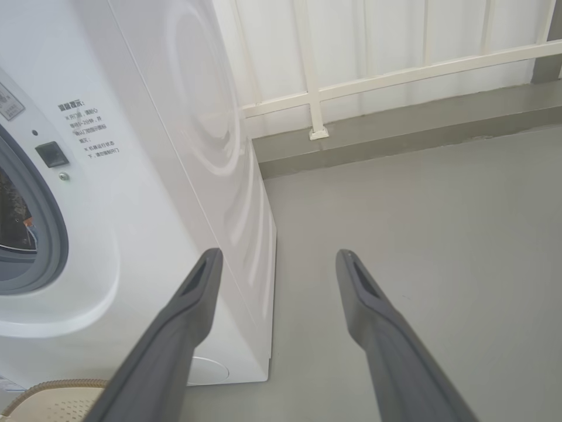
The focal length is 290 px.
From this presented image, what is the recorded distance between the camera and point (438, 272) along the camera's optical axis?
60.7 centimetres

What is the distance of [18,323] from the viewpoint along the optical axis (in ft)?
1.34

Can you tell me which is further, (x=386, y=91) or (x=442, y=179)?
(x=386, y=91)

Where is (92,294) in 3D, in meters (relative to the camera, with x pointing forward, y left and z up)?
(0.370, 0.255, -0.112)

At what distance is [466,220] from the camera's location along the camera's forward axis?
716 millimetres

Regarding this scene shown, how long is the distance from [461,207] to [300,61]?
2.423 feet

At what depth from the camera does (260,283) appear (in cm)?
54.3

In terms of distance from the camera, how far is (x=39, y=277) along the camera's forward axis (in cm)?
35.3

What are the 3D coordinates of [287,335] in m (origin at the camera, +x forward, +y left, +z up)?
(0.569, -0.014, -0.254)

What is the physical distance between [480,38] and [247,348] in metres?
1.24

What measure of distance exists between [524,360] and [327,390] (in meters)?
0.31

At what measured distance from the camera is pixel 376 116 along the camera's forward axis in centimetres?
123.0

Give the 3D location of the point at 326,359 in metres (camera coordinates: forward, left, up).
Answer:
(0.508, -0.083, -0.271)

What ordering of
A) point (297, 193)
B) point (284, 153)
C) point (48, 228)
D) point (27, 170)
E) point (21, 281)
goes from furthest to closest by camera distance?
1. point (284, 153)
2. point (297, 193)
3. point (21, 281)
4. point (48, 228)
5. point (27, 170)

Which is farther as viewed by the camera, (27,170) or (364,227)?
(364,227)

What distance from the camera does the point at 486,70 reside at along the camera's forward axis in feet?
3.70

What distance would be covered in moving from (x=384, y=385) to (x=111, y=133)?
25.0 centimetres

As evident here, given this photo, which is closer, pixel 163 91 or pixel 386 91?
pixel 163 91

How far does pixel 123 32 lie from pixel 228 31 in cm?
92.4

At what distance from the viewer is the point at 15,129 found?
0.25 metres

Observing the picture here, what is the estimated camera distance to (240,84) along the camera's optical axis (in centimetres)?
112.7

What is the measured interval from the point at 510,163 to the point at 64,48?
1.06 m

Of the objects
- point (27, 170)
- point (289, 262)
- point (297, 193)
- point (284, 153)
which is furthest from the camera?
point (284, 153)
